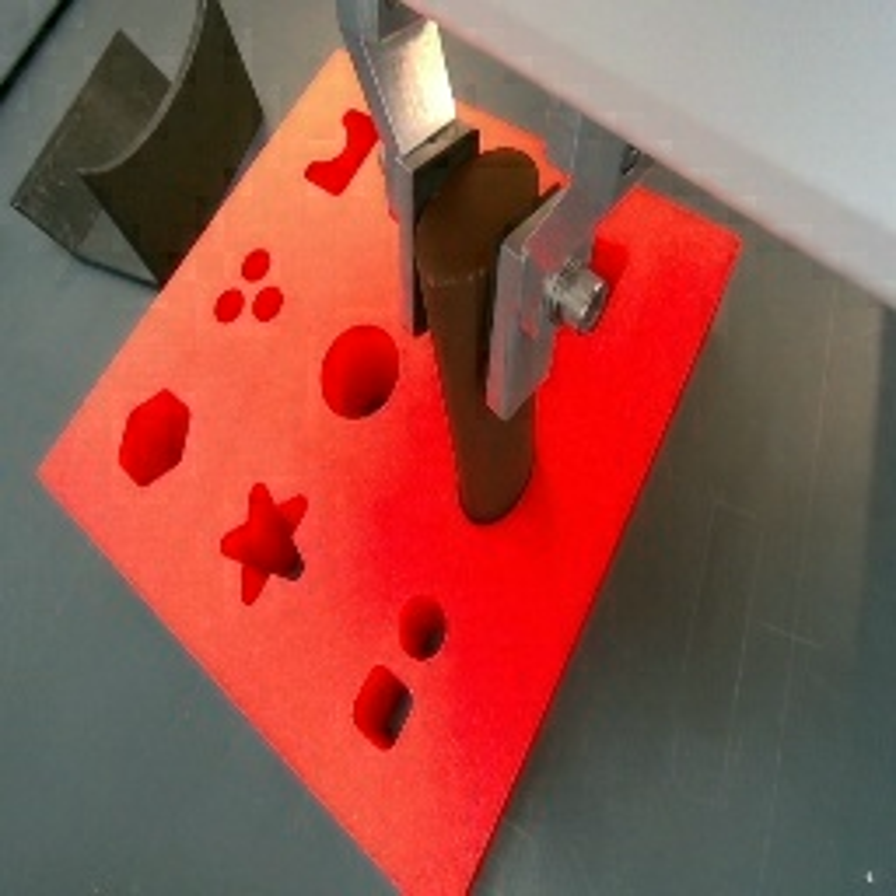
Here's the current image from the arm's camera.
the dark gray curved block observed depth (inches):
11.7
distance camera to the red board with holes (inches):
9.0
